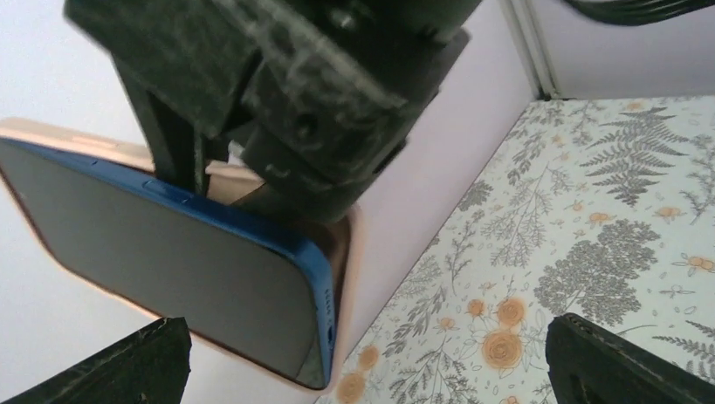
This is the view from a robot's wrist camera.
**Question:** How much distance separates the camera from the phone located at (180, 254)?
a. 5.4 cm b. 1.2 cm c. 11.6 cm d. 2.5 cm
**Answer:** c. 11.6 cm

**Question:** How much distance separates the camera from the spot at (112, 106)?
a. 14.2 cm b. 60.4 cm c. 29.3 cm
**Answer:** c. 29.3 cm

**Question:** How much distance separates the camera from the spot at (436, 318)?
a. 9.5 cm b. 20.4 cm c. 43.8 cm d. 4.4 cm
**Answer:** c. 43.8 cm

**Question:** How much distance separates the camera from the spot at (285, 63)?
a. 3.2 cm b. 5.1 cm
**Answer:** b. 5.1 cm

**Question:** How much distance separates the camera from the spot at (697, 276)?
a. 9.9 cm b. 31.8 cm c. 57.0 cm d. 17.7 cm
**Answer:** b. 31.8 cm

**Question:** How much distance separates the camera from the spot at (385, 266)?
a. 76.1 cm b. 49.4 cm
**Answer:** b. 49.4 cm

